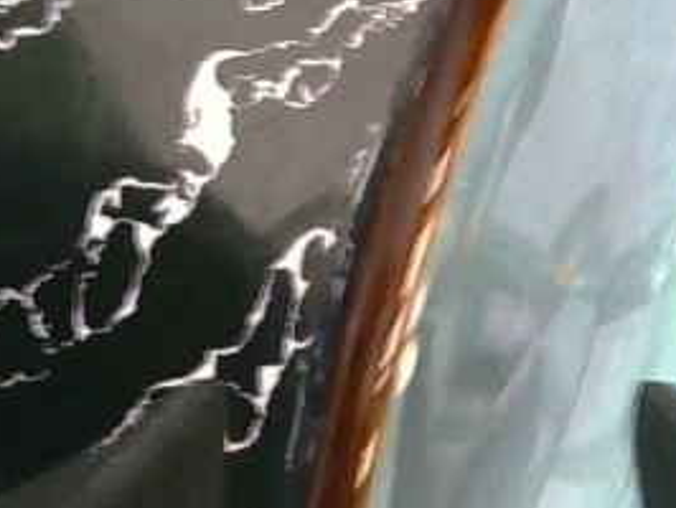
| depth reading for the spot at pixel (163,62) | 0.262 m |
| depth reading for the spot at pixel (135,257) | 0.251 m |
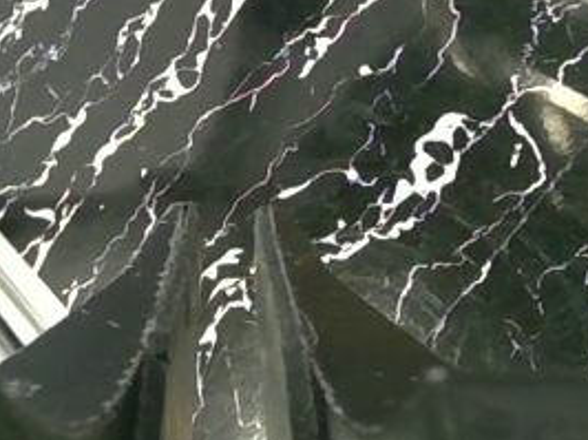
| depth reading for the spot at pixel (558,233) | 0.384 m |
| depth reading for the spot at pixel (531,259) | 0.384 m |
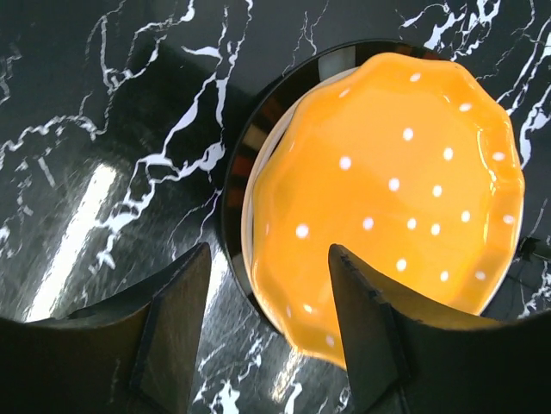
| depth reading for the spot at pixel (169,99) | 0.208 m |
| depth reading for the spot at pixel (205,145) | 0.219 m |
